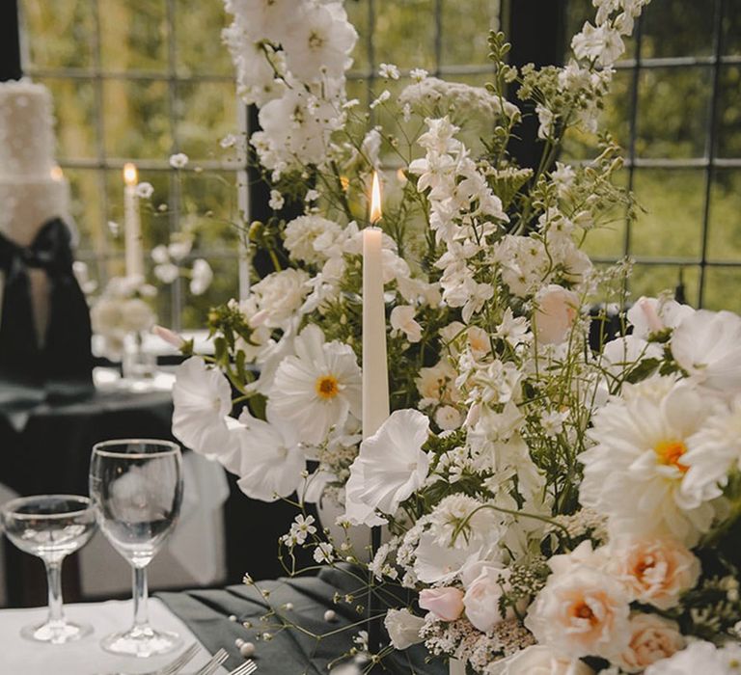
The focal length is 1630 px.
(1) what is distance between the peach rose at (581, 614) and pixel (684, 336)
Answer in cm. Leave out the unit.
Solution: 22.4
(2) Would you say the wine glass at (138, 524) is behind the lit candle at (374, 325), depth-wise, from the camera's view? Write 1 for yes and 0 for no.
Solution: 1
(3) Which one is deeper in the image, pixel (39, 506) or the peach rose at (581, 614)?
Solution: pixel (39, 506)
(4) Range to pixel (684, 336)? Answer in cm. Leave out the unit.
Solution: 118.2
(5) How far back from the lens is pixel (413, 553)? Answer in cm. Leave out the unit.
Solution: 127.9
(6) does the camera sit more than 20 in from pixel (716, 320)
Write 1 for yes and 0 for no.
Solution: 1
